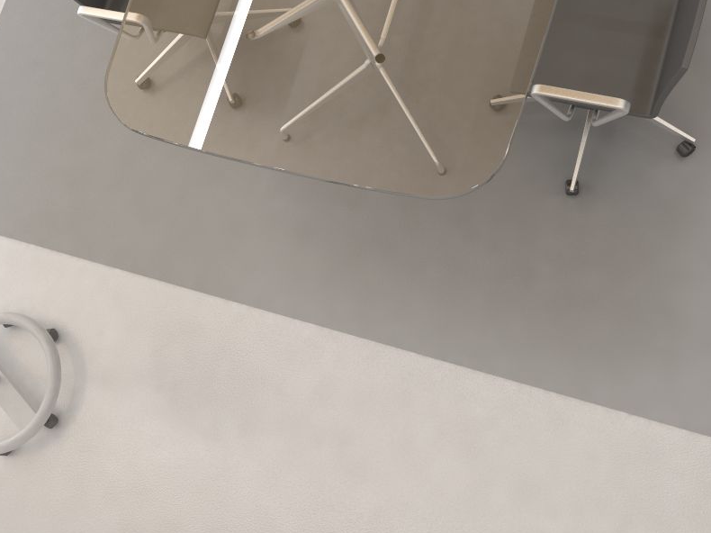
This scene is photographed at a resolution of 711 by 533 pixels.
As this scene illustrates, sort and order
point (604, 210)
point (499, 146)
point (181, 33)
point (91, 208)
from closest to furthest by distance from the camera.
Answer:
point (499, 146) → point (181, 33) → point (604, 210) → point (91, 208)

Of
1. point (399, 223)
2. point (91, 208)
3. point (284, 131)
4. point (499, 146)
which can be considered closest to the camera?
point (499, 146)

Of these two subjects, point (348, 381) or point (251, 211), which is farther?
point (251, 211)

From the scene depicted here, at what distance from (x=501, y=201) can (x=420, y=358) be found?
64 centimetres

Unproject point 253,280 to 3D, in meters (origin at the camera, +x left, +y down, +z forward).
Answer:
(0.39, 0.05, 3.08)

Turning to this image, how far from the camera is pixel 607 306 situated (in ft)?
8.90

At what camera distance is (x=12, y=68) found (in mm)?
3596

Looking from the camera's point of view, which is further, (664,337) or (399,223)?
(399,223)

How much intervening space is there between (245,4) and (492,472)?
1.73 metres

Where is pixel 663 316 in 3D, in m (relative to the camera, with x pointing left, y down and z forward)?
(-1.04, 0.17, 2.66)

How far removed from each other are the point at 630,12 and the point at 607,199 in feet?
2.14

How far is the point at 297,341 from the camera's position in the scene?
2989mm

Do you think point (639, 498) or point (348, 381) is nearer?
point (639, 498)

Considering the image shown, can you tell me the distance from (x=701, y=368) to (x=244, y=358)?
5.30 ft

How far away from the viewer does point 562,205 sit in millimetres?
2822

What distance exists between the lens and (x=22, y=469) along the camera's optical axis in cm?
318

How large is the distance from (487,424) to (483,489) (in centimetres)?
21

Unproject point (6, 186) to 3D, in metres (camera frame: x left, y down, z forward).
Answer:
(1.49, -0.34, 3.47)

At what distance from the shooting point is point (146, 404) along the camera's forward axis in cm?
310

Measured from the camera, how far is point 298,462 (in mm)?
2895

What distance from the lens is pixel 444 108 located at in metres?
2.24

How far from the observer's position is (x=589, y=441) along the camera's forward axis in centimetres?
265

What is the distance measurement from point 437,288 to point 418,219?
274 millimetres
